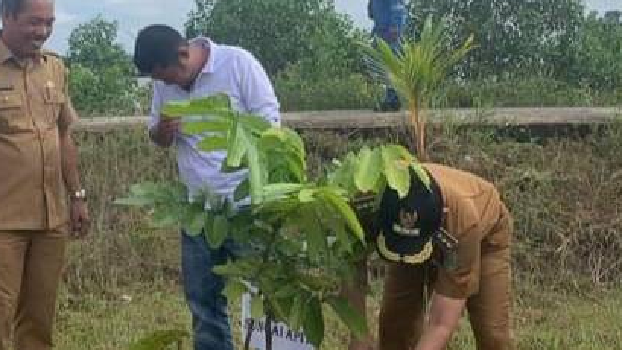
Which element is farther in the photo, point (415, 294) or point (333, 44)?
point (333, 44)

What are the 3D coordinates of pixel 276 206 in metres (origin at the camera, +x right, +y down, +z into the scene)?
(-0.09, 0.08, 3.01)

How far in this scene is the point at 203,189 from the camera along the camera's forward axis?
318 centimetres

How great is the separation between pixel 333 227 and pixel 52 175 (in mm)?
1804

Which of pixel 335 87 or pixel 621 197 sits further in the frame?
pixel 335 87

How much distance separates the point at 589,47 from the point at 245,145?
946 centimetres

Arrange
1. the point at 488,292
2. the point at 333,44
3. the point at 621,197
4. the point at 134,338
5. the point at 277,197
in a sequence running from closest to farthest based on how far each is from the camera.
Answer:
the point at 277,197 → the point at 488,292 → the point at 134,338 → the point at 621,197 → the point at 333,44

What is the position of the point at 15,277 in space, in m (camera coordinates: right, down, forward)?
(-1.13, 0.39, 4.38)

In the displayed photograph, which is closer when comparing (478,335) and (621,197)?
(478,335)

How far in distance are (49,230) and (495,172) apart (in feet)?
13.4

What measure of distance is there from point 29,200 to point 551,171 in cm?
442

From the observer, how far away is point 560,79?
456 inches

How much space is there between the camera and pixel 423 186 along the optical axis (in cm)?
305

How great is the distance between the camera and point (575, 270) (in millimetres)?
7192

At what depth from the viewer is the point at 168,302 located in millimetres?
6870

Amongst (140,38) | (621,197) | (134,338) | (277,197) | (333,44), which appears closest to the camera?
(277,197)

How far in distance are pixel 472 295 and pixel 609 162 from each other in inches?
187

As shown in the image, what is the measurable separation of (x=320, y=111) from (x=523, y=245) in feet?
9.02

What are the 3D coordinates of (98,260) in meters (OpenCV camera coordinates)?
(-1.36, 0.55, 7.32)

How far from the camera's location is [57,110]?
14.9 ft

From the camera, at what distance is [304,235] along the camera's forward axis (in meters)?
3.07

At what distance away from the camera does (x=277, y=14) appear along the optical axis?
12759mm

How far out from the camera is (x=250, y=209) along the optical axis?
10.3 ft
